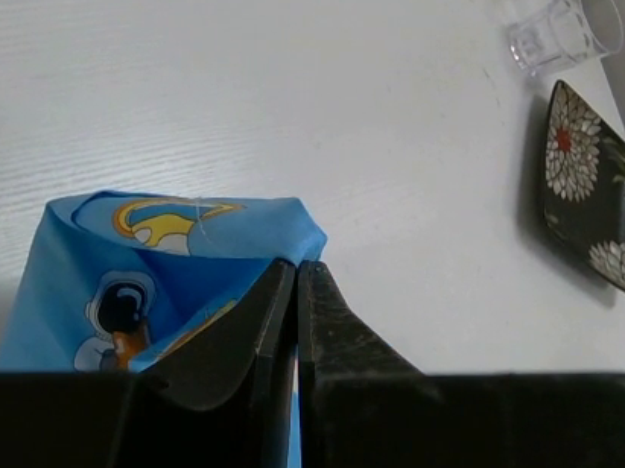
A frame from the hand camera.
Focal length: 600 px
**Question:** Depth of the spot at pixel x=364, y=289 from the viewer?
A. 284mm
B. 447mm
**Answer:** B. 447mm

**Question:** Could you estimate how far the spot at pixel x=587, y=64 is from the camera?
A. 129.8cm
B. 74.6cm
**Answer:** B. 74.6cm

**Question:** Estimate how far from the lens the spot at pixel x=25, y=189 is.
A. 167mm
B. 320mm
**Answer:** B. 320mm

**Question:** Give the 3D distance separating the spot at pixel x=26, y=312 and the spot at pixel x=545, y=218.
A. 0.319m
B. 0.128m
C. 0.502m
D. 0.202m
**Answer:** C. 0.502m

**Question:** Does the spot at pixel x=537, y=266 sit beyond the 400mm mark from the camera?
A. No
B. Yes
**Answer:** B. Yes

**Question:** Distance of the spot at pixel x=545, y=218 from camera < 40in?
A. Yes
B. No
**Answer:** A. Yes

